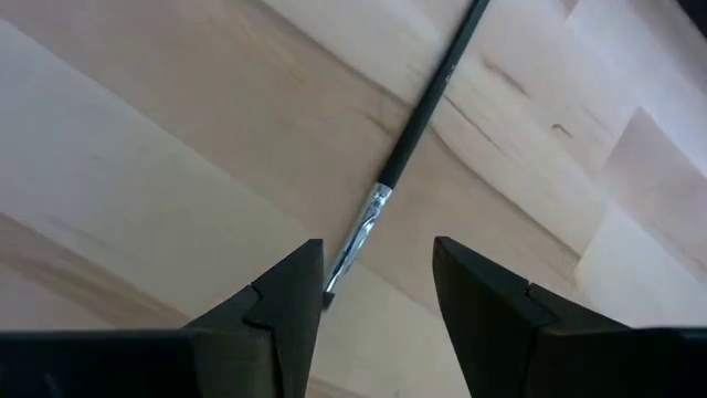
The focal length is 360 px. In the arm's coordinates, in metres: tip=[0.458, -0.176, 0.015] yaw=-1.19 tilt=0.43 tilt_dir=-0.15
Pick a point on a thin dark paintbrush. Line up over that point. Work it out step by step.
Thin dark paintbrush: at (411, 140)
Going straight down, the gripper lands at: (368, 250)
Offset right in the image ≈ 0.015 m
Offset up in the image ≈ 0.040 m
Image right, in the arm's axes = (cos(yaw), sin(yaw)) = (cos(-1.19), sin(-1.19)) = (0.372, -0.928)
Image up, in the arm's axes = (-sin(yaw), cos(yaw)) = (0.928, 0.372)
Move = offset right · image right + offset up · image up = 0.015 · (0.372, -0.928) + 0.040 · (0.928, 0.372) = (0.043, 0.001) m
New position = tip + move = (0.458, -0.176) + (0.043, 0.001) = (0.501, -0.175) m
Length of the move = √(0.043² + 0.001²) = 0.043 m
Lined up to begin with (within 0.02 m)? 0.043 ≥ 0.02, so no
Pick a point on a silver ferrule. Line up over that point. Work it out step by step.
Silver ferrule: at (370, 216)
Going straight down, the gripper lands at: (368, 250)
Offset right in the image ≈ 0.001 m
Offset up in the image ≈ 0.013 m
Image right, in the arm's axes = (cos(yaw), sin(yaw)) = (cos(-1.19), sin(-1.19)) = (0.372, -0.928)
Image up, in the arm's axes = (-sin(yaw), cos(yaw)) = (0.928, 0.372)
Move = offset right · image right + offset up · image up = 0.001 · (0.372, -0.928) + 0.013 · (0.928, 0.372) = (0.012, 0.004) m
New position = tip + move = (0.458, -0.176) + (0.012, 0.004) = (0.470, -0.172) m
Length of the move = √(0.012² + 0.004²) = 0.013 m
Lined up to begin with (within 0.02 m)? 0.013 < 0.02, so yes
